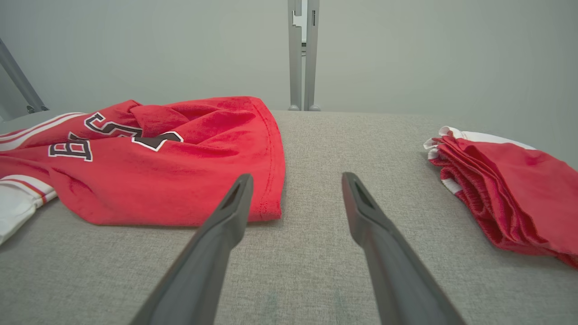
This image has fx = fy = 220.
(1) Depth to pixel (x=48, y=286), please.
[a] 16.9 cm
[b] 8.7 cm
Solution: a
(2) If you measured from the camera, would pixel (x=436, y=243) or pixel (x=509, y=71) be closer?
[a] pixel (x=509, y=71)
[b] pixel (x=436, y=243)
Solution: b
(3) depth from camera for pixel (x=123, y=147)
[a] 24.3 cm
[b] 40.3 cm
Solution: a
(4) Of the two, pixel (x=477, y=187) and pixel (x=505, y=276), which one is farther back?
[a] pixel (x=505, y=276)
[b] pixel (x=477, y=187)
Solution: b
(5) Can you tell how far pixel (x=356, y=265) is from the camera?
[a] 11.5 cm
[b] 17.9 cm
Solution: b
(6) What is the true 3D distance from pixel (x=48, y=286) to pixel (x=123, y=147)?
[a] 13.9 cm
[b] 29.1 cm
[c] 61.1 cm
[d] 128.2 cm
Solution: a
